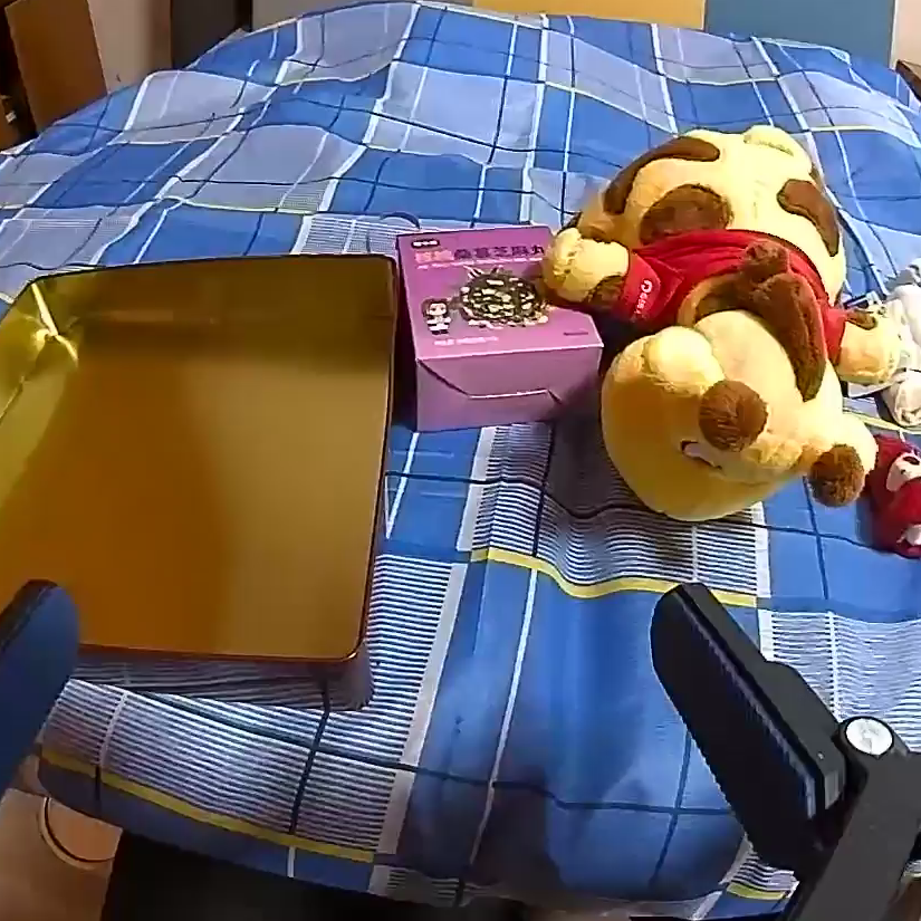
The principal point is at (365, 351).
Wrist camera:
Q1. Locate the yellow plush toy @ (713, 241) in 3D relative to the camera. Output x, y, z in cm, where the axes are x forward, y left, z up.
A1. (32.5, -18.7, 7.5)

